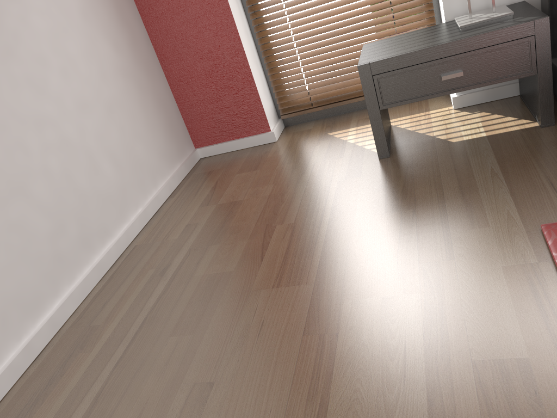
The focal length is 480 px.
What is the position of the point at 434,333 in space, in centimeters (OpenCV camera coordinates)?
(38, 30, 117)

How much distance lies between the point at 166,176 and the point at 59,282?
3.08 feet

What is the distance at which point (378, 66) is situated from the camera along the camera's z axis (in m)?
1.94

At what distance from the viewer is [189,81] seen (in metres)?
2.73

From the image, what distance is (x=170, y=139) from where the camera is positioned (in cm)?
268

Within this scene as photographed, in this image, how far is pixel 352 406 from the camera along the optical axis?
1061 millimetres

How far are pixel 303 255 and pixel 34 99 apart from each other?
45.6 inches

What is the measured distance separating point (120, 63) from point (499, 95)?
6.02 ft

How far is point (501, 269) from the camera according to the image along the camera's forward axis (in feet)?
4.25

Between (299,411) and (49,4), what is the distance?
6.02ft

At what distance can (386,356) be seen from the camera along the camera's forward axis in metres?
1.15

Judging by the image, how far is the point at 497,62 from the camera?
1.85 meters

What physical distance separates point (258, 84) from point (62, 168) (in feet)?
4.01

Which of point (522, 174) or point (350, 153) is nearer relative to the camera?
point (522, 174)

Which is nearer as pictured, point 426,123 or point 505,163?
point 505,163

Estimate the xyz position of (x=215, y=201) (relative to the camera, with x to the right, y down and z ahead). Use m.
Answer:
(-0.30, -0.04, 2.30)

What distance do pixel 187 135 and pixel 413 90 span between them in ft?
4.66

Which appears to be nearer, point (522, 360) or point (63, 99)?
point (522, 360)

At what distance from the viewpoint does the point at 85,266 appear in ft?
6.27

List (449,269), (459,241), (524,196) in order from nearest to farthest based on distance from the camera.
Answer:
(449,269) → (459,241) → (524,196)

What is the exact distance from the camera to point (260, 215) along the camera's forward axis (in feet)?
6.62

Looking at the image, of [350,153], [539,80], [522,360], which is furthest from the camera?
[350,153]

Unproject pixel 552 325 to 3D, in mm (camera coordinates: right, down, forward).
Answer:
(617, 263, 1086)
